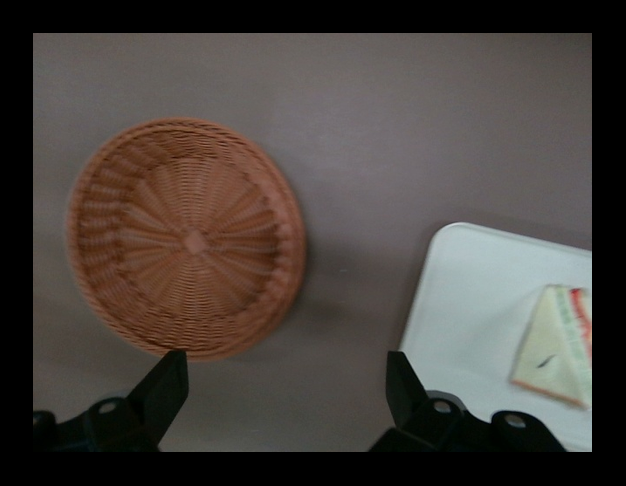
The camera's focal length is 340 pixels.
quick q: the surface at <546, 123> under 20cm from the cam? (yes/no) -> No
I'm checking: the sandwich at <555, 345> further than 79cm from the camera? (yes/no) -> No
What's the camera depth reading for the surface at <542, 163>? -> Approximately 41.2cm
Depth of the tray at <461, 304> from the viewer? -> Approximately 44.4cm
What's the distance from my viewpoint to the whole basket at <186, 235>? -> Approximately 44.4cm
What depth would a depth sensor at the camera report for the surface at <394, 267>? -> Approximately 44.4cm
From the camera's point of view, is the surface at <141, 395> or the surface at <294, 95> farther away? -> The surface at <294, 95>
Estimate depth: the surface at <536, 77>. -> Approximately 39.8cm
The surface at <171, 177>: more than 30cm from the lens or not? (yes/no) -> Yes
